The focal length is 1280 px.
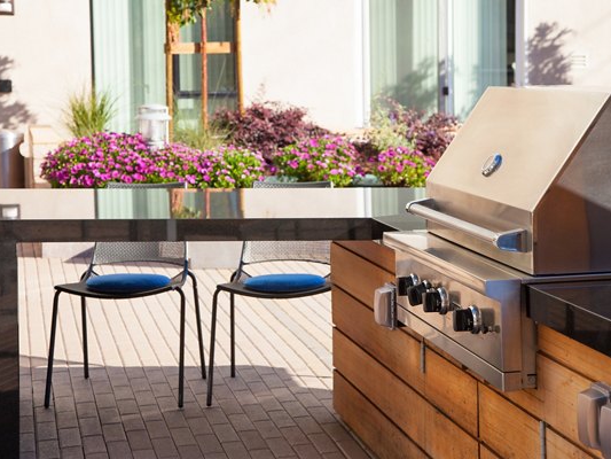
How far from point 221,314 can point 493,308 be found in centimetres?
413

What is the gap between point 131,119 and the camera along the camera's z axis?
1295cm

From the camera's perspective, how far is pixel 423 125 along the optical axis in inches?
429

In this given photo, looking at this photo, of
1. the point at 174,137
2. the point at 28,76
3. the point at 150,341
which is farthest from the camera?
the point at 28,76

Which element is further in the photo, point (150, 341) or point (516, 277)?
point (150, 341)

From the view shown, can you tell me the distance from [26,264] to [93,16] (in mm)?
4826

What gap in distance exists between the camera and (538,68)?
535 inches

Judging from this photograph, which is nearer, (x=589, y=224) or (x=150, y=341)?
(x=589, y=224)

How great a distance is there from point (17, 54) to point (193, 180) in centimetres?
509

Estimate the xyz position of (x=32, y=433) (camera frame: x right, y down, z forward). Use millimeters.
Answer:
(-1012, 755, 4728)

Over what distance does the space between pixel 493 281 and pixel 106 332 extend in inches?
156

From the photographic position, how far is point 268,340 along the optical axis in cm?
636

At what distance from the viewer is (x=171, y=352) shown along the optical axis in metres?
6.12

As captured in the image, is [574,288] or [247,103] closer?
[574,288]

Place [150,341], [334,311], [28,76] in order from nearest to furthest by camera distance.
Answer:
[334,311], [150,341], [28,76]

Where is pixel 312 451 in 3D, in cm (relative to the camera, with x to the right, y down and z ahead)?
(2, 79, 454)

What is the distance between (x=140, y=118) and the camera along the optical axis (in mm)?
8951

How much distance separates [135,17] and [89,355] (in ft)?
24.2

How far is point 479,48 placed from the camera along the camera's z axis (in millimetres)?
13582

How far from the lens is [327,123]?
13399 mm

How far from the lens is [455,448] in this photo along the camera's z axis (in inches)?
140

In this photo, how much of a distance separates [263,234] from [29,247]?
5695 mm

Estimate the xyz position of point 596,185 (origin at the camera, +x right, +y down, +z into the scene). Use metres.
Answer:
(0.66, -0.10, 2.91)
